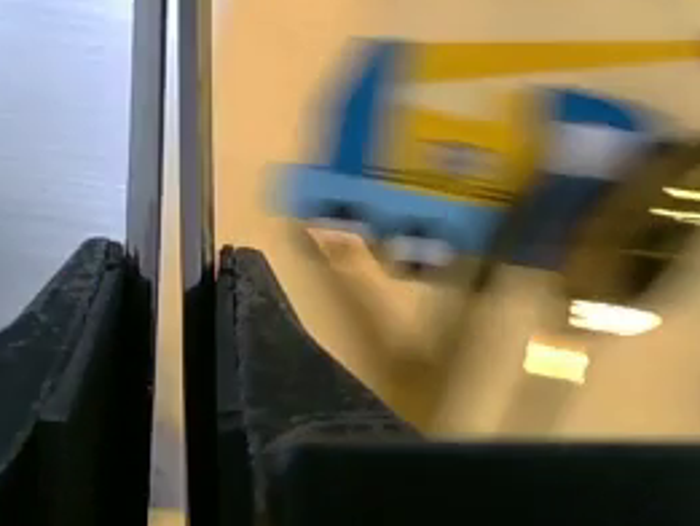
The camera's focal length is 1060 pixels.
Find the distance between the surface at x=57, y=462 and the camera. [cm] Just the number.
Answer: 9.0
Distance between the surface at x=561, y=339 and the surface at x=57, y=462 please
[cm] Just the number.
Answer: 22.4
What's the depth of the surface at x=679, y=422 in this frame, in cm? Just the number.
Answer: 31.8
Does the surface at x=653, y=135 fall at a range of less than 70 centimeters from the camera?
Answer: yes
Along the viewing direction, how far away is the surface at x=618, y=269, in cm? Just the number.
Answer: 30.0
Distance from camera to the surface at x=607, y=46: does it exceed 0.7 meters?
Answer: no
